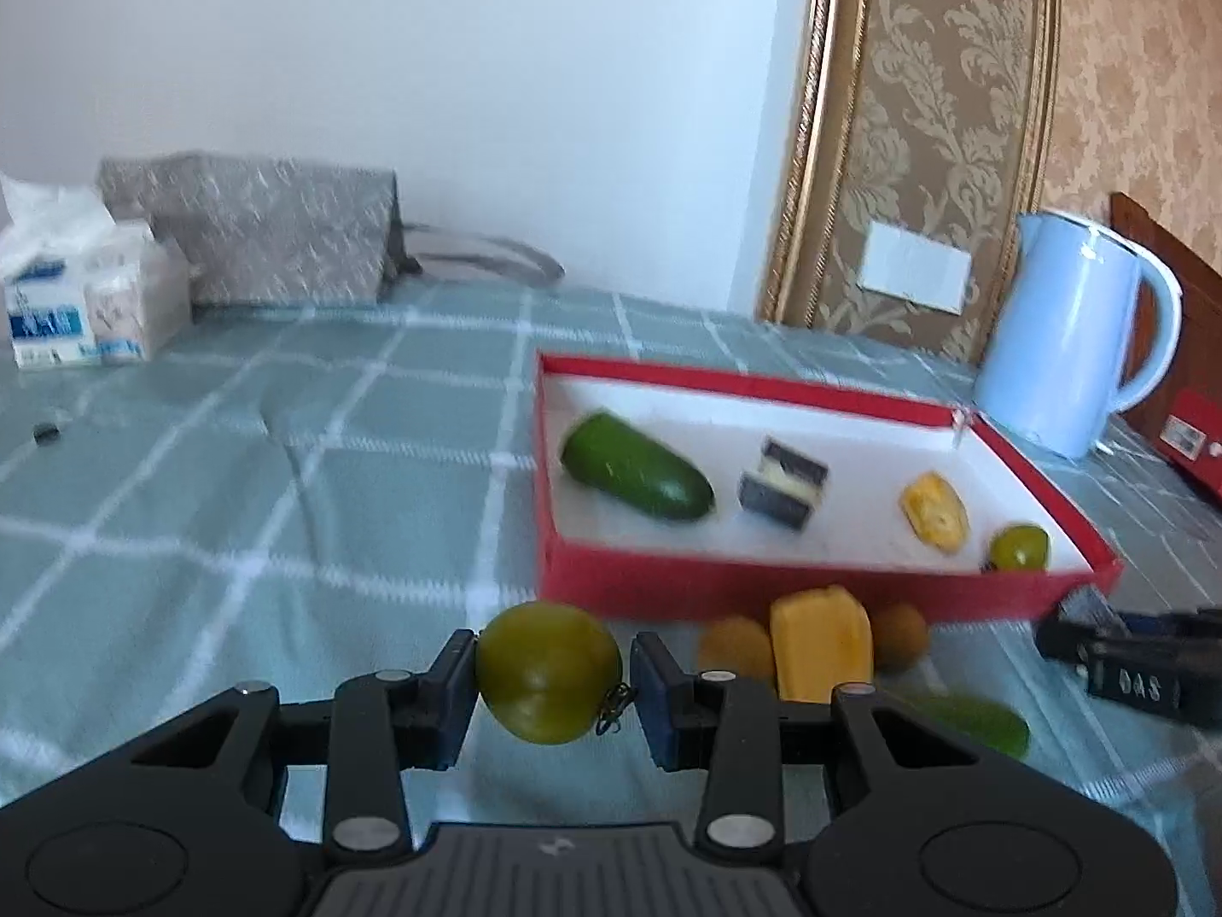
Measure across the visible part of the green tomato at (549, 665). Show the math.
Physical size ≈ 3.2 cm
Endpoints: (549, 602), (549, 744)
Size in pixels = 744 − 602 = 142 px
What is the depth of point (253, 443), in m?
0.302
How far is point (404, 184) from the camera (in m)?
0.729
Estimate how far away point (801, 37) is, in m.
0.565
